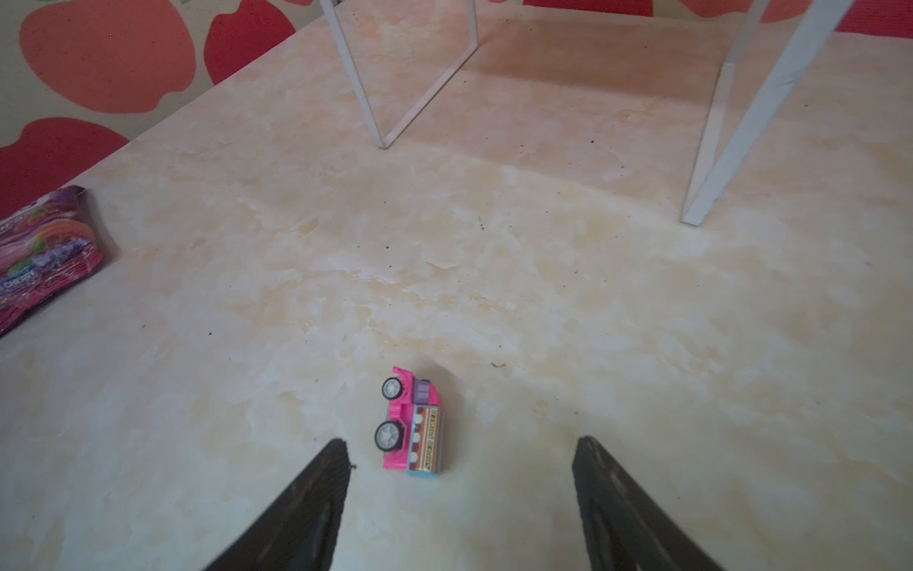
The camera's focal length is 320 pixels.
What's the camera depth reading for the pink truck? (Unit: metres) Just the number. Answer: 0.163
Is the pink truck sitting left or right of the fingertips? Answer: left
